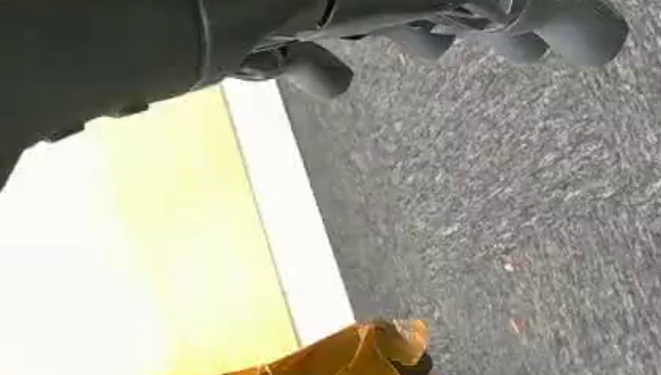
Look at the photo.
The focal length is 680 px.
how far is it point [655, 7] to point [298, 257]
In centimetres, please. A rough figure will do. 100cm
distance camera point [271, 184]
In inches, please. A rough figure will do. 61in
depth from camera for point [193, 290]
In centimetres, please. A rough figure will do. 141cm
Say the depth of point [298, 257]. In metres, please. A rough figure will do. 1.51m
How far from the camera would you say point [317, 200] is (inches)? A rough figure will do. 60in
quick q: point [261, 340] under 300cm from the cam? yes
